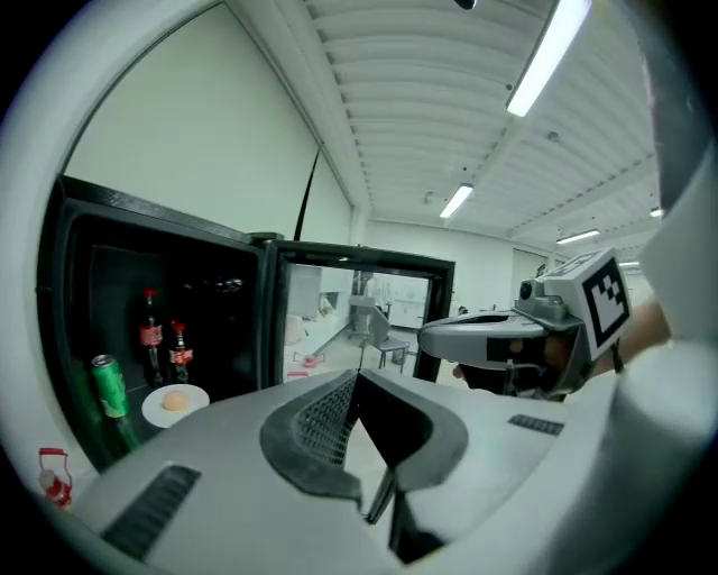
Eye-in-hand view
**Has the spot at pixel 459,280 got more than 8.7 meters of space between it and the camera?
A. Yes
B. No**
B.

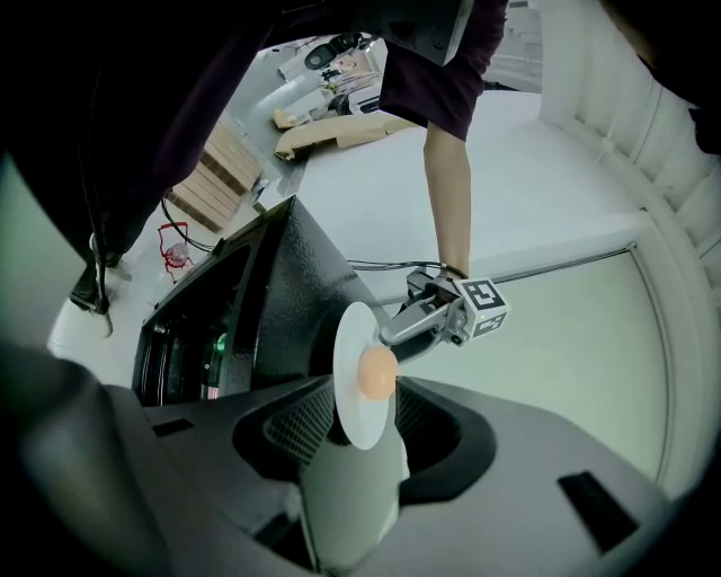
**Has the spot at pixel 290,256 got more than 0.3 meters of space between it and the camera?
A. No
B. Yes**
A.

